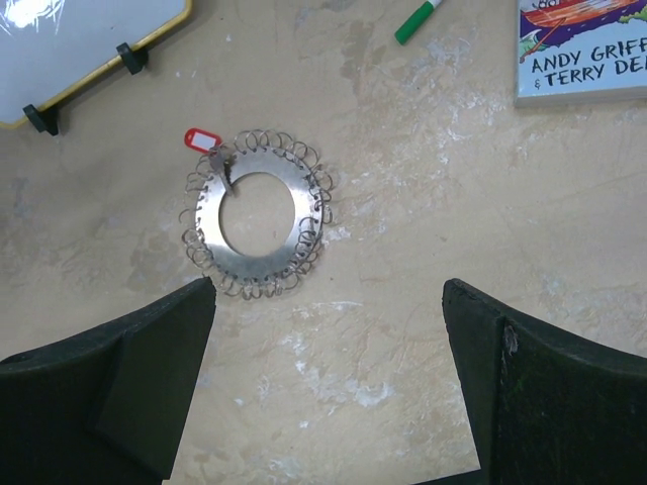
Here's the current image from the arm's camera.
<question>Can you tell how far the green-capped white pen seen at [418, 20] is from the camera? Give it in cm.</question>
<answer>about 35.5 cm</answer>
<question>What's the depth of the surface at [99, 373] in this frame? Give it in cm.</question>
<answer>about 7.8 cm</answer>
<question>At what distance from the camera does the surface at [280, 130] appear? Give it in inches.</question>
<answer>about 15.7 in</answer>
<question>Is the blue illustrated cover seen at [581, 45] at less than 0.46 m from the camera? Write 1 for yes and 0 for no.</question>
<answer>1</answer>
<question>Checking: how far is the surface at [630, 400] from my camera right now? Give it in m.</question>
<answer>about 0.058 m</answer>
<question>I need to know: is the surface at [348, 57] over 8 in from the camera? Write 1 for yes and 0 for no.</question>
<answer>1</answer>
